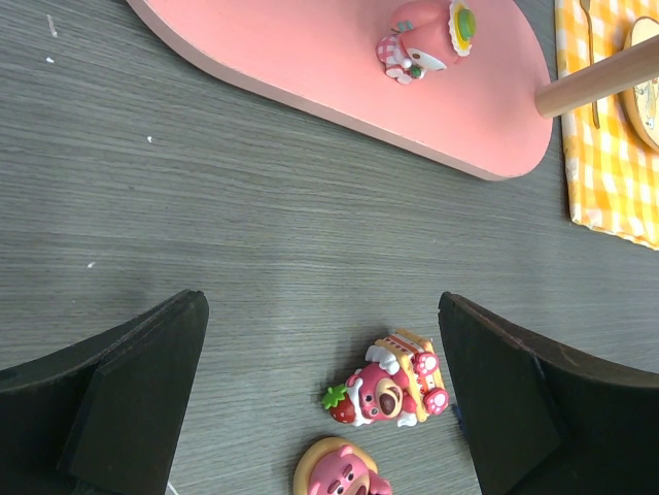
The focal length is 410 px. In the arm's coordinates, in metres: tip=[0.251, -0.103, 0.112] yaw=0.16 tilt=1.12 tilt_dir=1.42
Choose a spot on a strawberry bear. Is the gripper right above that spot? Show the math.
Strawberry bear: at (390, 381)
Spot straight below the gripper: (230, 304)
Error right in the image ~ 0.091 m
Error up in the image ~ -0.046 m
Image right, in the arm's axes = (cos(yaw), sin(yaw)) = (cos(0.16), sin(0.16)) = (0.987, 0.159)
Image up, in the arm's axes = (-sin(yaw), cos(yaw)) = (-0.159, 0.987)
Move = error right * image right + error up * image up = 0.091 * (0.987, 0.159) + (-0.046) * (-0.159, 0.987) = (0.097, -0.031) m
Goal = tip + move = (0.251, -0.103) + (0.097, -0.031) = (0.348, -0.134) m
Length of the move = sqrt(0.097**2 + (-0.031)**2) = 0.102 m
Lined up (within 0.02 m)? 0.102 >= 0.02, so no
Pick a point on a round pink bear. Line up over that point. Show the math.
Round pink bear: at (339, 477)
Spot straight below the gripper: (230, 304)
Error right in the image ~ 0.054 m
Error up in the image ~ -0.095 m
Image right, in the arm's axes = (cos(yaw), sin(yaw)) = (cos(0.16), sin(0.16)) = (0.987, 0.159)
Image up, in the arm's axes = (-sin(yaw), cos(yaw)) = (-0.159, 0.987)
Move = error right * image right + error up * image up = 0.054 * (0.987, 0.159) + (-0.095) * (-0.159, 0.987) = (0.068, -0.085) m
Goal = tip + move = (0.251, -0.103) + (0.068, -0.085) = (0.319, -0.188) m
Length of the move = sqrt(0.068**2 + (-0.085)**2) = 0.109 m
Already lined up (within 0.02 m)? 0.109 >= 0.02, so no
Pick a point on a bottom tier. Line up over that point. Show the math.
Bottom tier: at (459, 105)
Spot straight below the gripper: (230, 304)
Error right in the image ~ 0.166 m
Error up in the image ~ 0.154 m
Image right, in the arm's axes = (cos(yaw), sin(yaw)) = (cos(0.16), sin(0.16)) = (0.987, 0.159)
Image up, in the arm's axes = (-sin(yaw), cos(yaw)) = (-0.159, 0.987)
Move = error right * image right + error up * image up = 0.166 * (0.987, 0.159) + 0.154 * (-0.159, 0.987) = (0.139, 0.178) m
Goal = tip + move = (0.251, -0.103) + (0.139, 0.178) = (0.390, 0.075) m
Length of the move = sqrt(0.139**2 + 0.178**2) = 0.226 m
Already lined up (within 0.02 m)? 0.226 >= 0.02, so no
